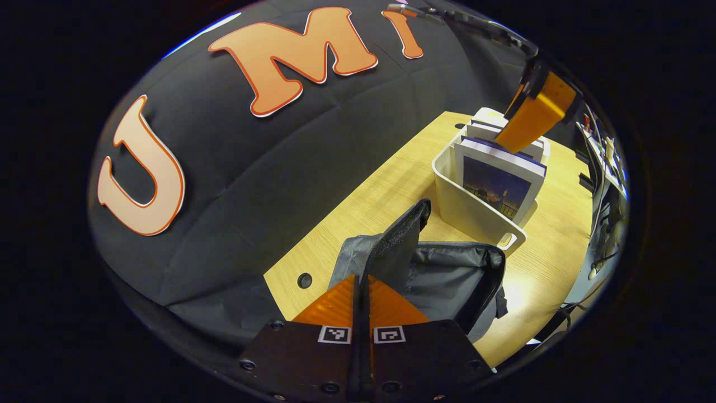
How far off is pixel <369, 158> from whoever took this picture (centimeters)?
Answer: 58 centimeters
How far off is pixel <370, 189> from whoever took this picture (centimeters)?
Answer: 61 centimeters
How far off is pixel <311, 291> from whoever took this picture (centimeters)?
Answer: 45 centimeters
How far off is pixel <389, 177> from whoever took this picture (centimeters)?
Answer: 61 centimeters
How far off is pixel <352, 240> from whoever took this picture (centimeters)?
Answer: 46 centimeters
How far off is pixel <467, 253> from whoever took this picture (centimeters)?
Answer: 30 centimeters
